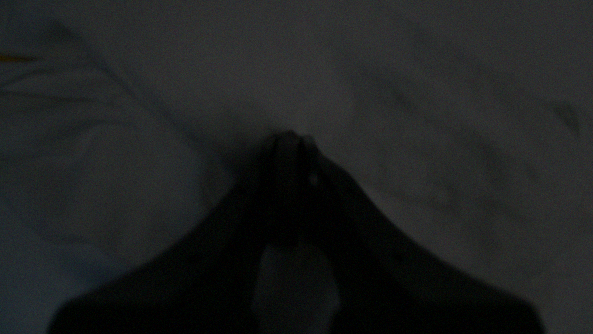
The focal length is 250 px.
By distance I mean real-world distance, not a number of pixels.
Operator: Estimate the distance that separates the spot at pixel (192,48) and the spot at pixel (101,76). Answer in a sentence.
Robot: The direct distance between the spot at pixel (192,48) and the spot at pixel (101,76) works out to 48 millimetres.
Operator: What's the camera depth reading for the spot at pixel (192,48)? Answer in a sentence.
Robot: The spot at pixel (192,48) lies at roughly 116 millimetres from the camera.
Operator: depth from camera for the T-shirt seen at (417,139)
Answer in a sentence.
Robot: The T-shirt seen at (417,139) appears at a camera distance of 122 millimetres.
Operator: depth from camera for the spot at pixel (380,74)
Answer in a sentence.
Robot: The estimated depth of the spot at pixel (380,74) from the camera is 118 millimetres.
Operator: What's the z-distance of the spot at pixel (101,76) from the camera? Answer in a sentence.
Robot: From where the picture was taken, the spot at pixel (101,76) is about 121 millimetres away.
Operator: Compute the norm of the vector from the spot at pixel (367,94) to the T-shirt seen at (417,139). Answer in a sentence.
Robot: In the real scene, the spot at pixel (367,94) and the T-shirt seen at (417,139) are separated by 32 millimetres, point to point.
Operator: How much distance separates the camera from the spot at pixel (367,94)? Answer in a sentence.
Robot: The spot at pixel (367,94) appears at a camera distance of 121 millimetres.
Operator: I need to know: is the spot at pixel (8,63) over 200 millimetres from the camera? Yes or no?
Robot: no
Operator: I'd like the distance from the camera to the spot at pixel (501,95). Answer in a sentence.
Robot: Judging by eye, the spot at pixel (501,95) is 118 millimetres from the camera.
